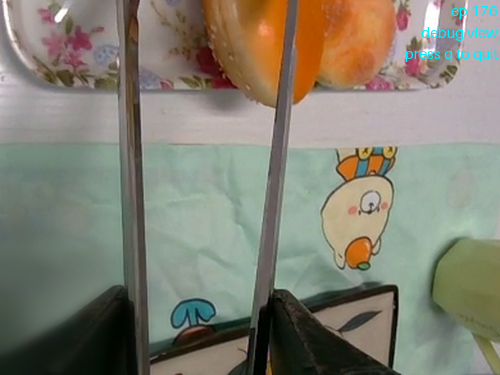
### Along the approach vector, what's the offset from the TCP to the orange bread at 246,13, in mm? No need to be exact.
approx. 118 mm

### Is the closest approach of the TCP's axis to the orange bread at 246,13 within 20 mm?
no

